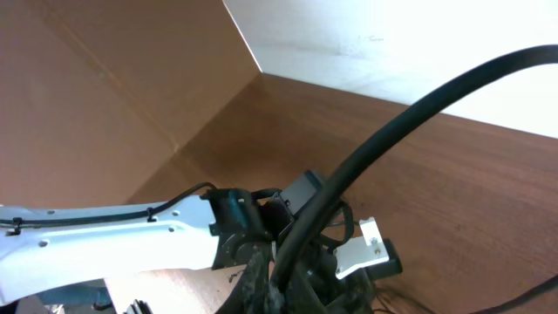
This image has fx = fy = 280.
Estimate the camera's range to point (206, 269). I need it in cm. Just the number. 62.1
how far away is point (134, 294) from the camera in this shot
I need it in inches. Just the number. 25.8
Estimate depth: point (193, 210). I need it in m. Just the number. 0.286
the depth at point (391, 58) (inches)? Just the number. 24.8
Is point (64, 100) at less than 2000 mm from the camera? Yes
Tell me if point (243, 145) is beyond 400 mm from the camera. Yes
